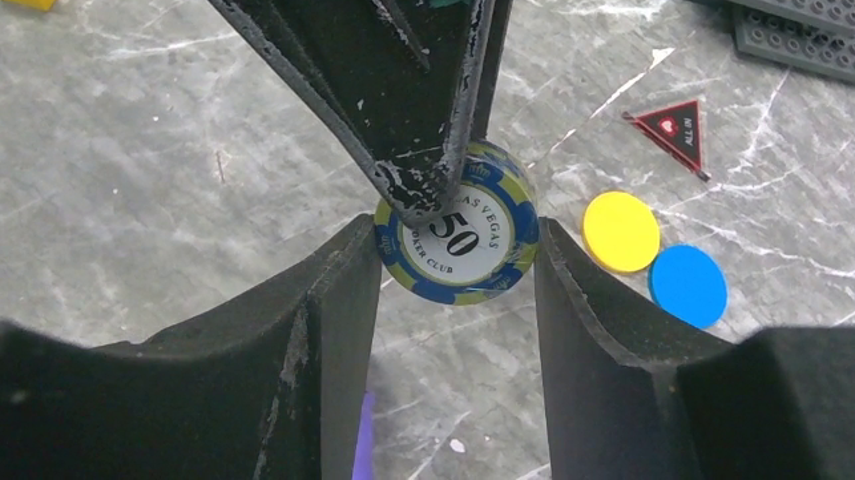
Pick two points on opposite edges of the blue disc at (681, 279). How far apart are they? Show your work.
Actual span ≈ 5.0 cm
Endpoints: (654, 261), (725, 308)
Span in pixels = √((725 − 654)² + (308 − 261)²) = 85 px
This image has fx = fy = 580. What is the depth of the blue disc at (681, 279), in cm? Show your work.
Depth = focal length × actual span ÷ span in pixels = 580 × 5.0 ÷ 85 = 34.1 cm
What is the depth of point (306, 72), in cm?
11.4
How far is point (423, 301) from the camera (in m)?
0.307
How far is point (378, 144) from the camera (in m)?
0.121
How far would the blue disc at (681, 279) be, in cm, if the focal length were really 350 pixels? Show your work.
Depth = focal length × actual span ÷ span in pixels = 350 × 5.0 ÷ 85 = 20.6 cm
